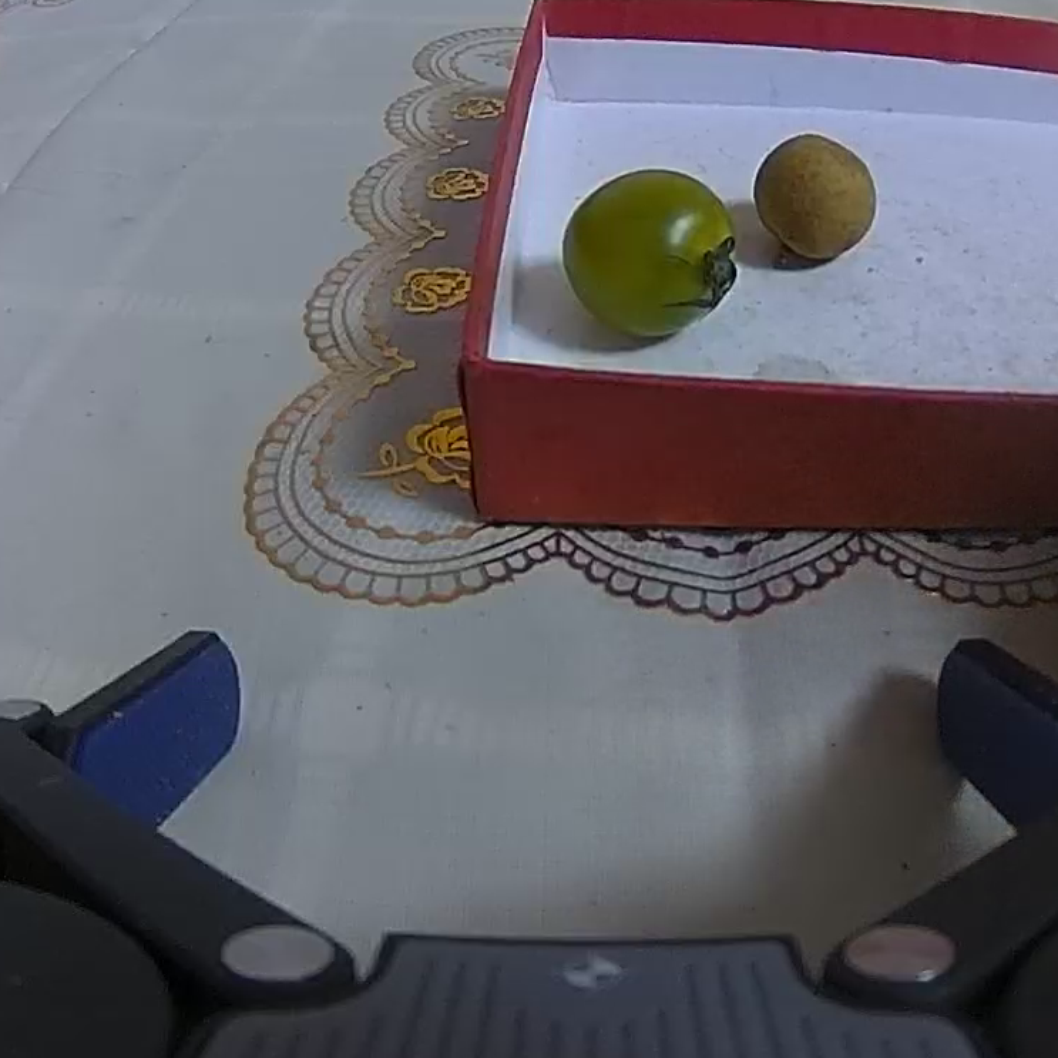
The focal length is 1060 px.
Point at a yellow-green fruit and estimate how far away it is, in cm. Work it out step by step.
Location: (813, 188)
Opposite edges: (769, 155), (861, 238)
Span in the image = √((861 − 769)² + (238 − 155)²) = 124 px
Physical span ≈ 2.8 cm
Distance = focal length × physical span ÷ span in the image = 1060 × 2.8 ÷ 124 = 23.9 cm
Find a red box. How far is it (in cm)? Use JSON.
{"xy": [1018, 356], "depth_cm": 21.5}
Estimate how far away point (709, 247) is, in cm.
20.0
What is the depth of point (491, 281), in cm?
17.7
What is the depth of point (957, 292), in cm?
23.3
